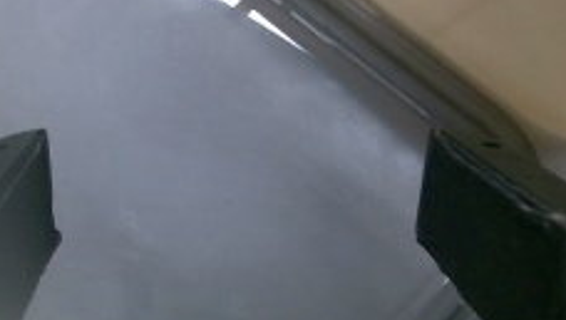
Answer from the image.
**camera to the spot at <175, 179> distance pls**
0.143 m

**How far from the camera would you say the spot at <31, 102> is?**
0.141 m

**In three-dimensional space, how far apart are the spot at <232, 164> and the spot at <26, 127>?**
0.059 m

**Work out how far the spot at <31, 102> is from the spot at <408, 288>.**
0.112 m

